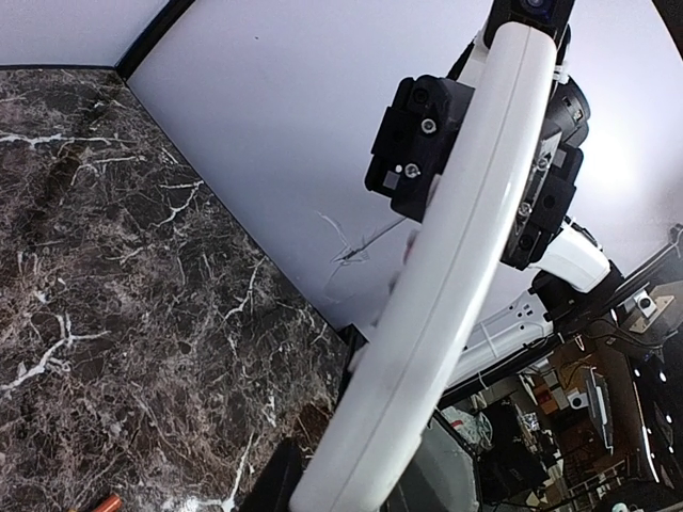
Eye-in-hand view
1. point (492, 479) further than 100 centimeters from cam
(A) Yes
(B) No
(A) Yes
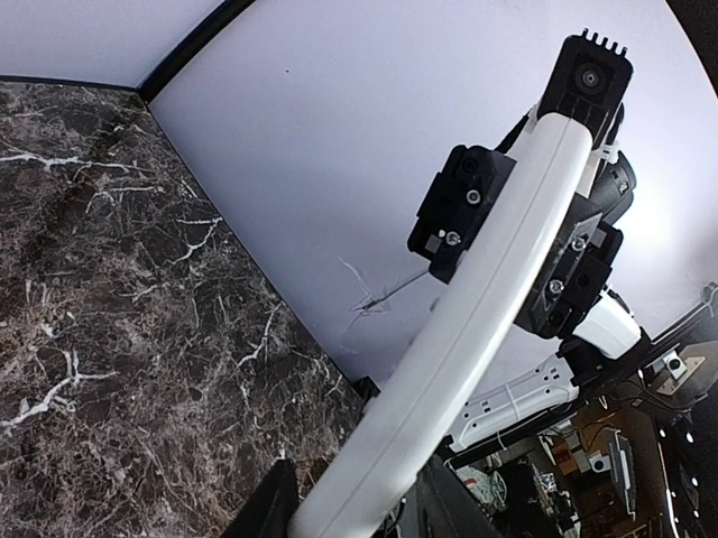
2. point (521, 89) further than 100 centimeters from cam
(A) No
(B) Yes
(A) No
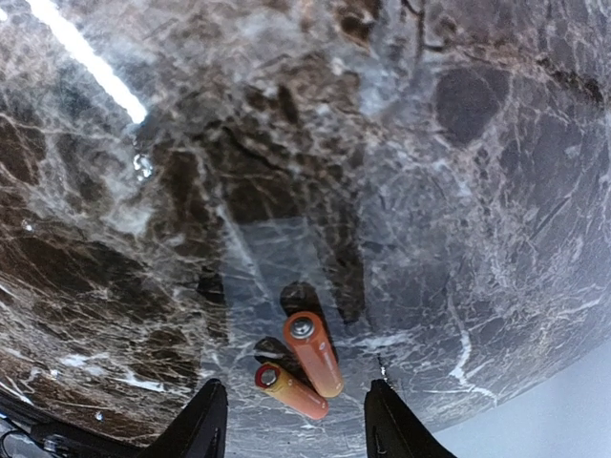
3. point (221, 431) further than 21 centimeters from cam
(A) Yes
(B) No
(B) No
